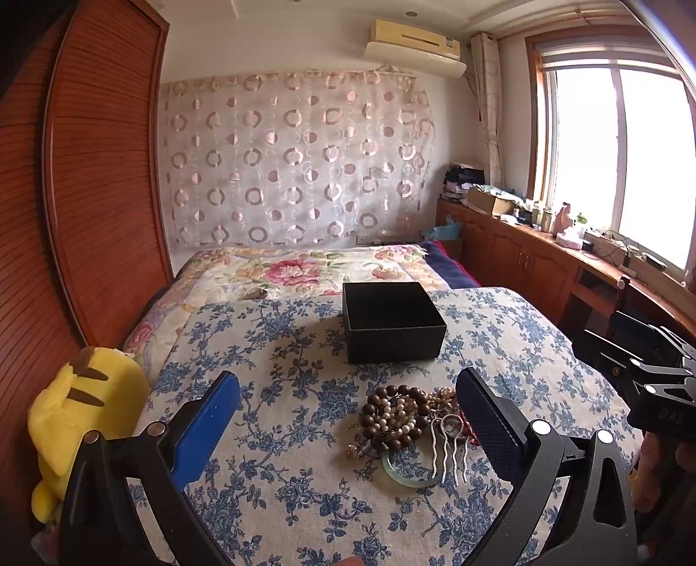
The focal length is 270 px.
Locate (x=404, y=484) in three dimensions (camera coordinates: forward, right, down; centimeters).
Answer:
(19.8, 5.2, 17.2)

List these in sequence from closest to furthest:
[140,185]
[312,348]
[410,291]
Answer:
[312,348] < [410,291] < [140,185]

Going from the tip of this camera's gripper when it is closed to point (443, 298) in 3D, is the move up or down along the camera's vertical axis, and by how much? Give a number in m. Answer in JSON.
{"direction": "up", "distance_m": 0.030}

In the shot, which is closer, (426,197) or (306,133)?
(306,133)

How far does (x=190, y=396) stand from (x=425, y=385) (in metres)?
0.296

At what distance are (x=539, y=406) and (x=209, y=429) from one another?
1.200ft

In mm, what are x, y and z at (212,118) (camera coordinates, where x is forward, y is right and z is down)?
(1558, -1064, -1400)

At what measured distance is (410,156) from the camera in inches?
79.34

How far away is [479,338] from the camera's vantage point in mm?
395

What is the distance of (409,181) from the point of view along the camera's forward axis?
2.081 metres

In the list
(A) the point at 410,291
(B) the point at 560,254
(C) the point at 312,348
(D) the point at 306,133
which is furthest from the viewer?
(D) the point at 306,133

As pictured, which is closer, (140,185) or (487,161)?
(140,185)

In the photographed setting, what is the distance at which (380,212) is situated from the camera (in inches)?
86.95

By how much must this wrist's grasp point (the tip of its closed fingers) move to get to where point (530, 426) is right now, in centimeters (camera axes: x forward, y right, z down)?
(-7.0, 5.6, 0.5)

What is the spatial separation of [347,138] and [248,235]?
1144mm

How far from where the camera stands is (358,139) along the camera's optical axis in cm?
189.5

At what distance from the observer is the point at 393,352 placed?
340 millimetres

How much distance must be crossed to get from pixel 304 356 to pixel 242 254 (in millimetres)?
1204

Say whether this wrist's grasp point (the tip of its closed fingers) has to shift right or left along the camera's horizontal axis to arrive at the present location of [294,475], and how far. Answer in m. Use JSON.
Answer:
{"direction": "left", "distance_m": 0.050}

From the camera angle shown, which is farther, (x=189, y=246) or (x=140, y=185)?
(x=189, y=246)

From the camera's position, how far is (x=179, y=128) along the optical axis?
4.970 feet

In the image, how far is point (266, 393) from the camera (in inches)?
11.64

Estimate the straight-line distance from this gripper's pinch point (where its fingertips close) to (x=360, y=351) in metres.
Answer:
0.207

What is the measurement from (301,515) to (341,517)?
0.034m

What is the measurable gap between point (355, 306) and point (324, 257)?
1.035 metres

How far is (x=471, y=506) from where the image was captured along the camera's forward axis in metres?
0.170

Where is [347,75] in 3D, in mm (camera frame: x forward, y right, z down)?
(1611, 1, -1769)
